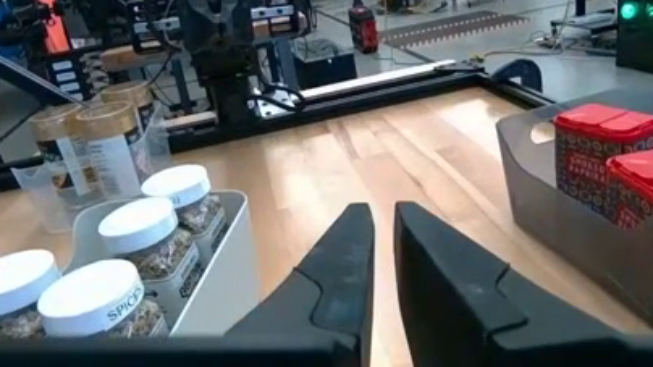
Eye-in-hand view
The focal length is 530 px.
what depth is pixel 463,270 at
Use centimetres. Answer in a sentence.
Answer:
From the lens, pixel 463,270 is about 7.5 centimetres away.
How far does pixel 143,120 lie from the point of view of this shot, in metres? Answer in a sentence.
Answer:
Relative to the camera, pixel 143,120 sits at a depth of 0.648 metres.
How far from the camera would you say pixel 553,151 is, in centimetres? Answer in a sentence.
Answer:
Relative to the camera, pixel 553,151 sits at a depth of 45.3 centimetres.
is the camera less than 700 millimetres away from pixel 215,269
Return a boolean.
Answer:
true
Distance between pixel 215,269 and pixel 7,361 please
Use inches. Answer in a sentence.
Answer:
Between pixel 215,269 and pixel 7,361, the distance is 10.5 inches.
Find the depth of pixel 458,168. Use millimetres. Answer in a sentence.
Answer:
In camera coordinates, pixel 458,168 has a depth of 533 millimetres.
